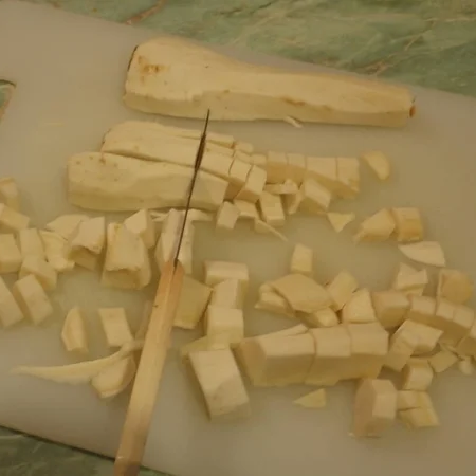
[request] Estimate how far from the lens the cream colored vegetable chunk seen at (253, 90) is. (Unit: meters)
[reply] 0.62
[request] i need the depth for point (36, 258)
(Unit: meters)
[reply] 0.56
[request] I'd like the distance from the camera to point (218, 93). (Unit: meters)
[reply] 0.62
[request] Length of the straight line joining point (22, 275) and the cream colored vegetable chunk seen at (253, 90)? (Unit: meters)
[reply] 0.17
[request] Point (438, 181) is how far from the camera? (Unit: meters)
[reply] 0.62
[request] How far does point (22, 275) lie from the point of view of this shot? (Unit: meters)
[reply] 0.56
